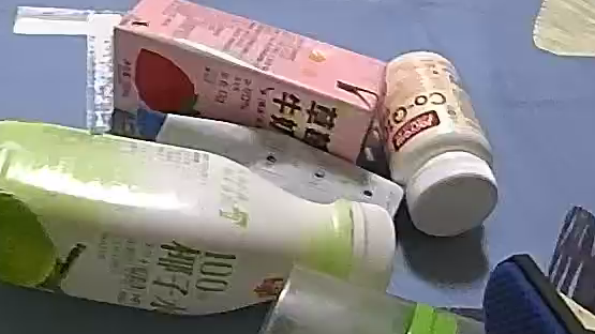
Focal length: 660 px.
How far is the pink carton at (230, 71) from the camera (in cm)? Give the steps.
Physical size ≈ 12.5 cm
Edges: (113, 53), (379, 96)
Size in pixels = √((379 − 113)² + (96 − 53)²) = 269 px
Depth = focal length × physical size ÷ size in pixels = 660 × 12.5 ÷ 269 = 30.7 cm
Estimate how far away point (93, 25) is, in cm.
39.5
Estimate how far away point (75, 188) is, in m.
0.216
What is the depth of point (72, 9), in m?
0.406
